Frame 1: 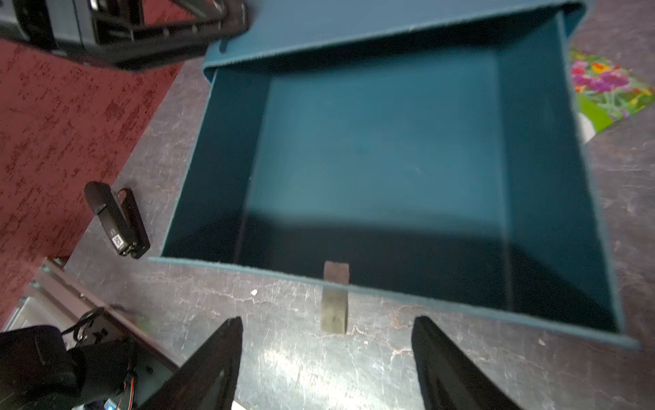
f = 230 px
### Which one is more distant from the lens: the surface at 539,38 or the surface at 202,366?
the surface at 539,38

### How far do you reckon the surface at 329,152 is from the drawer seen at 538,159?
0.117 meters

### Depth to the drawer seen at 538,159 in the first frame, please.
0.111 meters

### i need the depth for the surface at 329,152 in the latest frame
0.170 meters

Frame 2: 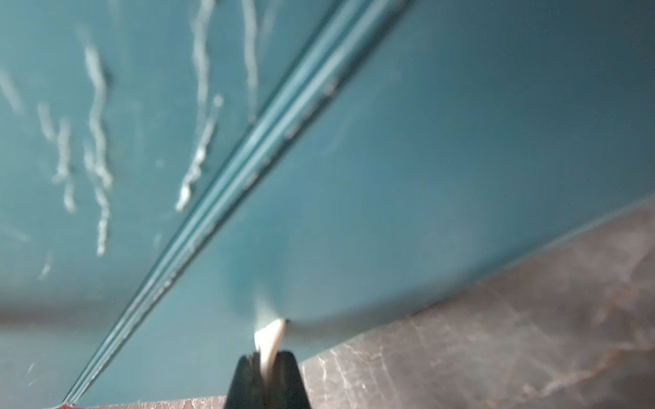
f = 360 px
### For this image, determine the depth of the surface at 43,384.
0.102 meters

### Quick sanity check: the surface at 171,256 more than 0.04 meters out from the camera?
yes

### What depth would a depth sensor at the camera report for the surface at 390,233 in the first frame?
0.147 meters

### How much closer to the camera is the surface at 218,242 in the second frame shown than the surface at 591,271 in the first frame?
0.026 meters

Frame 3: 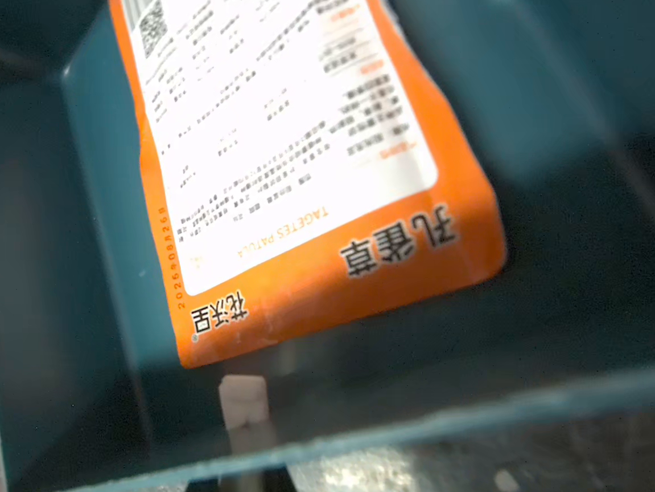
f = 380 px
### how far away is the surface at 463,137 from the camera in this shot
0.102 meters

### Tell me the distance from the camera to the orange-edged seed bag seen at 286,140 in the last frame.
0.116 meters

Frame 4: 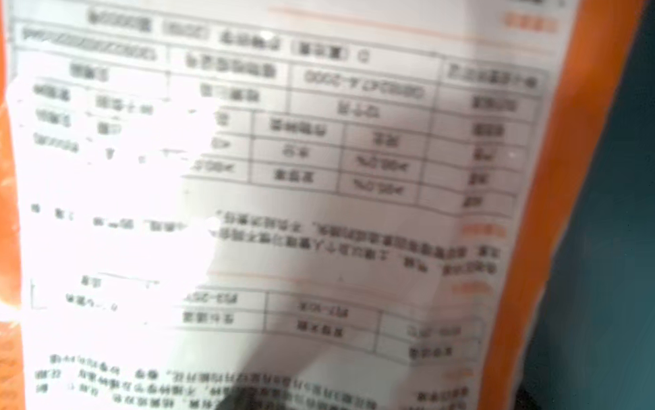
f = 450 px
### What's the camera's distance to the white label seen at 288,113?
0.073 meters

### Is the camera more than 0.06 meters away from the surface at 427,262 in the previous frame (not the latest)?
yes

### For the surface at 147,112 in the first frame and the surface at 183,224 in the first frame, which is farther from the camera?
the surface at 147,112 in the first frame

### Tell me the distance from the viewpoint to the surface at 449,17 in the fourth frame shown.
0.065 meters

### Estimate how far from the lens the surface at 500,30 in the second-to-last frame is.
0.102 meters

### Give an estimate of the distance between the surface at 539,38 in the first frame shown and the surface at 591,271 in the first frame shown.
0.100 meters

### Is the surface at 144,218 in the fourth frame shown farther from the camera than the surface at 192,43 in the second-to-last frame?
no

